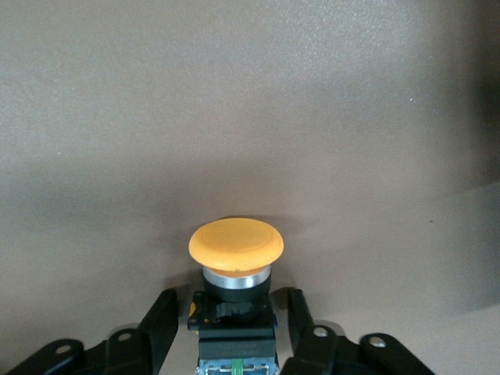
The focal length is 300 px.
Can the hand, opened 2cm, get around the yellow button located at (235, 244)?
=> No.
Could you estimate how far the yellow button located at (235, 244) is from the camera? Use centimetres.
=> Close to 11.8cm.
